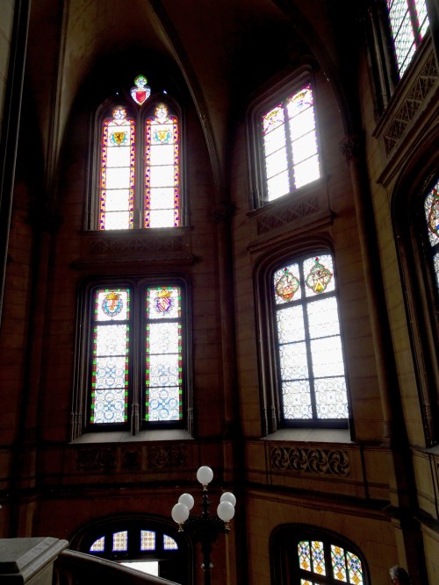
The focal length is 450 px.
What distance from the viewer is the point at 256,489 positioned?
748cm

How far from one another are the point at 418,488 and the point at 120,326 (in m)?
6.00

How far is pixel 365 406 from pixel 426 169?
10.8 feet

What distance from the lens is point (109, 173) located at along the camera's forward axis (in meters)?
10.2

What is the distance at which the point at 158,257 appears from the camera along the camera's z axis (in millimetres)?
9297

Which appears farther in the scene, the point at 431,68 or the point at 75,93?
the point at 75,93

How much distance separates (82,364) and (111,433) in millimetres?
1434

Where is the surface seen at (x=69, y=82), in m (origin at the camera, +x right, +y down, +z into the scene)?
(-3.20, -4.51, 9.70)

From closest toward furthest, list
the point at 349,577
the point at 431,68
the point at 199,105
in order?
the point at 431,68
the point at 349,577
the point at 199,105

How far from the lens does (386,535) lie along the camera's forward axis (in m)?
5.88

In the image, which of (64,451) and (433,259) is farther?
(64,451)

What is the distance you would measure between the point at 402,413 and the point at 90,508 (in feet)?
18.0

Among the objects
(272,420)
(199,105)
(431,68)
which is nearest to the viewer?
(431,68)

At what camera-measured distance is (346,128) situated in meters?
7.30

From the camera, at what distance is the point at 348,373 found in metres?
6.78

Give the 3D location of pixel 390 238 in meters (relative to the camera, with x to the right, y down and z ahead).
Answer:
(2.33, -0.74, 6.19)

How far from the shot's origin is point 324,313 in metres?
7.65

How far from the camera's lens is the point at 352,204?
7.23 meters

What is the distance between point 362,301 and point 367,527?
3.12 metres

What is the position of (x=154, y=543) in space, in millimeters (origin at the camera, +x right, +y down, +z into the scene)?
(-1152, 4424, 7988)

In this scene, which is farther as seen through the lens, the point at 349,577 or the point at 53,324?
the point at 53,324

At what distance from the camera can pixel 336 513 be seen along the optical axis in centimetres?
647

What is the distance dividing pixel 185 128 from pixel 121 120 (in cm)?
158
